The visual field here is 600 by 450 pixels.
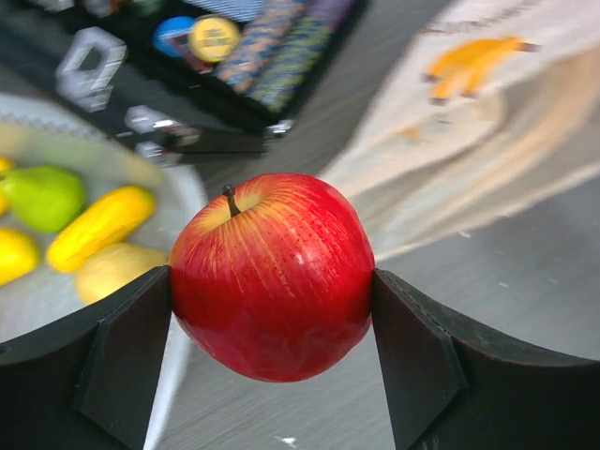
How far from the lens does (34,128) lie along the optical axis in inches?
12.55

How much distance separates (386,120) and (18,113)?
0.28 m

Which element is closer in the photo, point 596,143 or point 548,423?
point 548,423

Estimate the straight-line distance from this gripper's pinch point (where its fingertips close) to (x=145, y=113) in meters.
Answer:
0.12

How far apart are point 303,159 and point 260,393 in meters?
0.25

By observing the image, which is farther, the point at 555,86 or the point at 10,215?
the point at 10,215

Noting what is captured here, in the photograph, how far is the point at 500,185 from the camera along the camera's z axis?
14.22 inches

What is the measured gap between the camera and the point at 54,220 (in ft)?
1.28

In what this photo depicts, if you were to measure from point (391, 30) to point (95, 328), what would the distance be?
18.87 inches

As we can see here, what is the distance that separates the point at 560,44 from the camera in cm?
24.9

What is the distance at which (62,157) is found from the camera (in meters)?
0.39

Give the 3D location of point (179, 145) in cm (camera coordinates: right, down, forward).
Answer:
(-6.8, -4.5, 22.6)

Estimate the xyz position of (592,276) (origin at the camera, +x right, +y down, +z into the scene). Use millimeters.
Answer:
(298, 52, 427)

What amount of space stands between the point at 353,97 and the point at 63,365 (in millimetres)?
435

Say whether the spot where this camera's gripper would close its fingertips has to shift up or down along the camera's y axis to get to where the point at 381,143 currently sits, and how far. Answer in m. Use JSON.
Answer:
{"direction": "up", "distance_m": 0.074}

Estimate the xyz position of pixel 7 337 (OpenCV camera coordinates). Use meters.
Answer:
(-0.317, 0.122, 0.416)

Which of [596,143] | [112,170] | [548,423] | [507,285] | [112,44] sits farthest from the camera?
[507,285]

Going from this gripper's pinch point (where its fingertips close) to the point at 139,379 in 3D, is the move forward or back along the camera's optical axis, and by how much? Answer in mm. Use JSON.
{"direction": "back", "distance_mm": 41}

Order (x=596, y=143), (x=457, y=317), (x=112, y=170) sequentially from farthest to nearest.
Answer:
1. (x=112, y=170)
2. (x=596, y=143)
3. (x=457, y=317)

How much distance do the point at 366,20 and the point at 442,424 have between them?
1.571 ft

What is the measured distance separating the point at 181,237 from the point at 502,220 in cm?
39.0

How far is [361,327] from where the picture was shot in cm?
13.7

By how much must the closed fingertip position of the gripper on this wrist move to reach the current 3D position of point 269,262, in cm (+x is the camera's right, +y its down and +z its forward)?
(0.3, -0.8, -2.9)

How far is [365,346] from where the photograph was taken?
41.8 centimetres

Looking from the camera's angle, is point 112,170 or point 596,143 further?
point 112,170

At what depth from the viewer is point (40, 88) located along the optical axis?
0.739 ft

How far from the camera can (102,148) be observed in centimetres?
33.3
